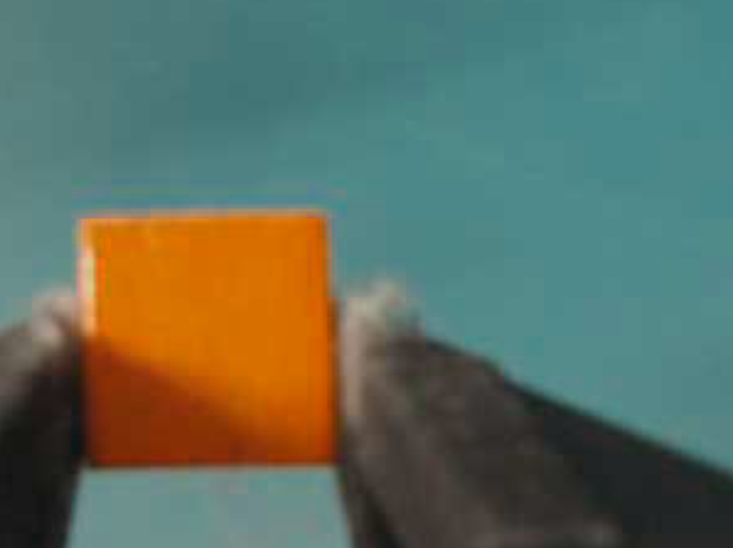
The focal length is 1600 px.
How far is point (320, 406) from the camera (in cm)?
15.1
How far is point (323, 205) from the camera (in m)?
0.296
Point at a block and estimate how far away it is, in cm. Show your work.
Location: (207, 335)
Edge pixels: (205, 212), (209, 465)
Apparent span = √((209 − 205)² + (465 − 212)²) = 253 px
True span ≈ 2.4 cm
Depth = focal length × true span ÷ apparent span = 1600 × 2.4 ÷ 253 = 15.2 cm
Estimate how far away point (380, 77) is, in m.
0.299
